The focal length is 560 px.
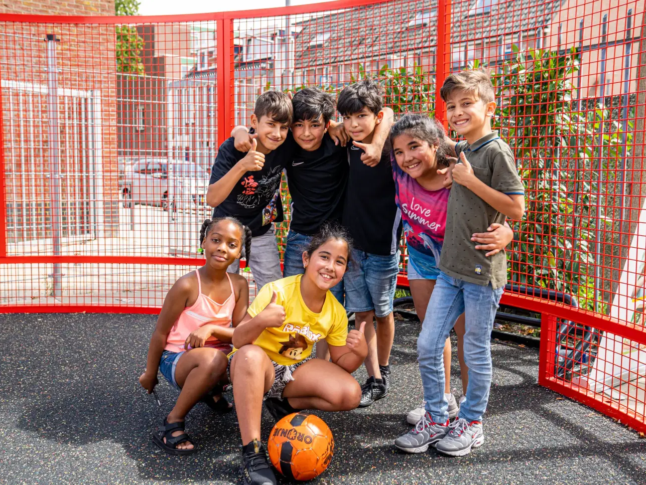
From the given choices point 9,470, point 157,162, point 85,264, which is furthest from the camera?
point 85,264

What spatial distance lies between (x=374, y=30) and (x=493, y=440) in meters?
4.04

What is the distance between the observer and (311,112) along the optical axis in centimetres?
330

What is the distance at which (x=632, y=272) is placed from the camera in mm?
3087

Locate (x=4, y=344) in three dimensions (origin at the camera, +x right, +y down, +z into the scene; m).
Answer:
(-2.62, 0.84, 4.54)

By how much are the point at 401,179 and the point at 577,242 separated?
9.82 feet

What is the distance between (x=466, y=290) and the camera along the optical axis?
2813 millimetres

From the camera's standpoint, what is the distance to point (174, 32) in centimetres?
548

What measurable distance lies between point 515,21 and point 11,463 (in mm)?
4305

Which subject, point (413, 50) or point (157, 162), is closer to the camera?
point (413, 50)

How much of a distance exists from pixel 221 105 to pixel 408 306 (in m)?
2.69

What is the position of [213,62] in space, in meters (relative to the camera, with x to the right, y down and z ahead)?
(-1.12, -1.85, 5.71)

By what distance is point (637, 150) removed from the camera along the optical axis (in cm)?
450

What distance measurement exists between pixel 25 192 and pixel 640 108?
23.4 feet

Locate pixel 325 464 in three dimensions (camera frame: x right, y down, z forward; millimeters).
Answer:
(11, 1015, 2539)

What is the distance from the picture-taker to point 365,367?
13.0 ft

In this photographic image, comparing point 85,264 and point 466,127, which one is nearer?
point 466,127

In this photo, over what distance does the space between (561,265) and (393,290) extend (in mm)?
2582

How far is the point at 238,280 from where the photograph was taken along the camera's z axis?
129 inches

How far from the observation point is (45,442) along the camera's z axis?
2.90 metres

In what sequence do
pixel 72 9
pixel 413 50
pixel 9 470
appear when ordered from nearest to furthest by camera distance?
pixel 9 470 < pixel 413 50 < pixel 72 9

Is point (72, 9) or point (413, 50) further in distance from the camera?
point (72, 9)

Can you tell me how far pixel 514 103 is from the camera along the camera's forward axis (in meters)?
5.05
